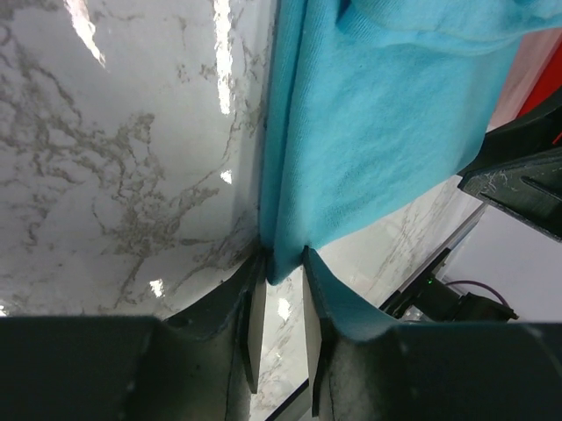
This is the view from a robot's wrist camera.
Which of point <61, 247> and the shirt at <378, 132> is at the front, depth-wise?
point <61, 247>
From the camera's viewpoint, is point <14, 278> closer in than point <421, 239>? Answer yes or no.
Yes
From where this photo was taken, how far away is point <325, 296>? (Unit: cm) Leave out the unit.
9
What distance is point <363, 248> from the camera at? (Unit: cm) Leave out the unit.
26
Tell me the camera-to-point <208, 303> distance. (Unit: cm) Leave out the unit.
9
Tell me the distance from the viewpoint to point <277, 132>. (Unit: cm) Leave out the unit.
11
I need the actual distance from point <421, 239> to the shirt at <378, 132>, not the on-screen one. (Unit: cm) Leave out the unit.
31
